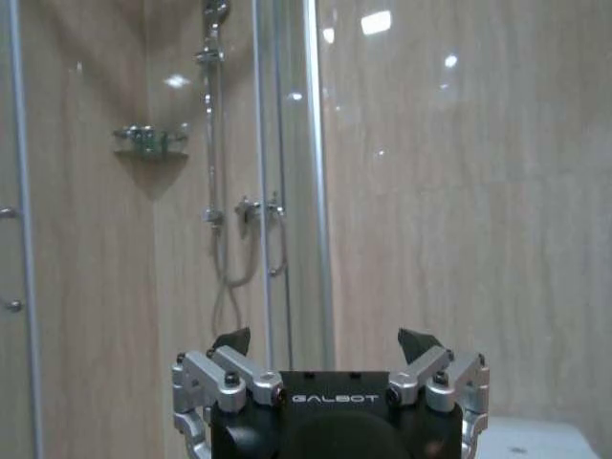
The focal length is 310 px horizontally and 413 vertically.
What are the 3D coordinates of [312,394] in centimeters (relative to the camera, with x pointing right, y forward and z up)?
(0.1, 13.7, -5.4)

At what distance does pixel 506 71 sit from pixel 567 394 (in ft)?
2.811

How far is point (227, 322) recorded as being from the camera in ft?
4.566

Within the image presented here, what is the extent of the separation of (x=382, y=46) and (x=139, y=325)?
1.379m

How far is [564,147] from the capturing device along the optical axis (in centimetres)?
104.5

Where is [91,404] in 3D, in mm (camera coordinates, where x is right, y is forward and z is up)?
(-841, 1178, -500)

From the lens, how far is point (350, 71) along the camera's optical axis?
1248mm

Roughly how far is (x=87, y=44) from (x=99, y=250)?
618mm

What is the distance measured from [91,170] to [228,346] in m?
1.367

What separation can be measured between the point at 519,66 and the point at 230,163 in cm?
114.9

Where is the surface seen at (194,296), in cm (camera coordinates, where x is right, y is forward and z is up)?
(-53.9, 144.1, -22.8)

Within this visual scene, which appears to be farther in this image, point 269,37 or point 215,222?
point 215,222

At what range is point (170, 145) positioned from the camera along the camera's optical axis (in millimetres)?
1432

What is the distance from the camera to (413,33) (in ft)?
3.872

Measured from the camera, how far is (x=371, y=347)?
1.223 m

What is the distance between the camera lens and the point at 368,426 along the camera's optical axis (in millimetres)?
117

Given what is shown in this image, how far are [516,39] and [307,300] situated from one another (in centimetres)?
104.6

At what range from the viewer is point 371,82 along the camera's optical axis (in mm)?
1225

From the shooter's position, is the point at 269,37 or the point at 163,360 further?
the point at 163,360

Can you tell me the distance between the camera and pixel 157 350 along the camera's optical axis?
148.5cm
